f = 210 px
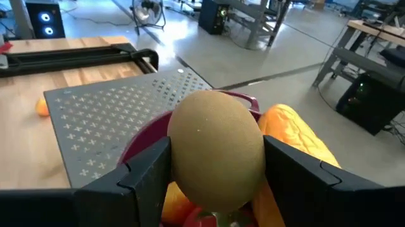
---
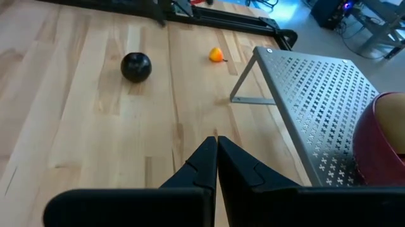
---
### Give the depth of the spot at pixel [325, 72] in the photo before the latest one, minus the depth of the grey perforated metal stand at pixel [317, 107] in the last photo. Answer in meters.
2.22 meters

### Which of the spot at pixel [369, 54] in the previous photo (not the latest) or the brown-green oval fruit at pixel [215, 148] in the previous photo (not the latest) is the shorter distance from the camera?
The brown-green oval fruit at pixel [215, 148] in the previous photo (not the latest)

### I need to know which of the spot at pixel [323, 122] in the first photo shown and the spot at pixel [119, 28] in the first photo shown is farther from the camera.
The spot at pixel [119, 28] in the first photo shown

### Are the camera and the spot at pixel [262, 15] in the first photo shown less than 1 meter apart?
No

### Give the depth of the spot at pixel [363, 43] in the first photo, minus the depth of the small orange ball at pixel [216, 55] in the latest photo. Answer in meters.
2.09 meters

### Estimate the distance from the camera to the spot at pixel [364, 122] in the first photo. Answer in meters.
Around 2.08 meters

